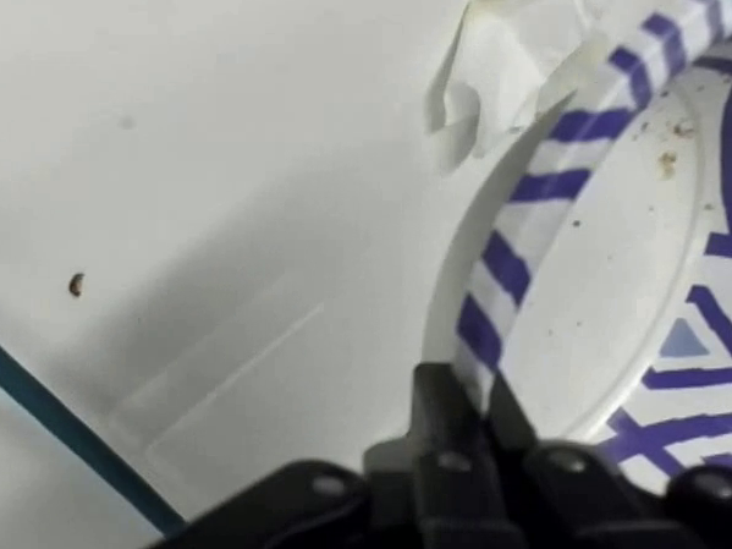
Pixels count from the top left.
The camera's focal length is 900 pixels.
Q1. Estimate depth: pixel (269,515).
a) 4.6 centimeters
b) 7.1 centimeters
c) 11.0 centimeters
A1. c)

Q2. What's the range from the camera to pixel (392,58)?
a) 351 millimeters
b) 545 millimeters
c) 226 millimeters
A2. a)

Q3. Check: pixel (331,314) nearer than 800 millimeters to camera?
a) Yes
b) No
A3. a)

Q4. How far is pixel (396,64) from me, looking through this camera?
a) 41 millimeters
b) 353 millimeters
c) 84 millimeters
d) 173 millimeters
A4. b)

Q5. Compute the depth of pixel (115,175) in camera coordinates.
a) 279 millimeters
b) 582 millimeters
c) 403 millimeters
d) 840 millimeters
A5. a)

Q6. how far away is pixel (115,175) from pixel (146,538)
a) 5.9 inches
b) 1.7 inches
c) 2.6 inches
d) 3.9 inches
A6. a)

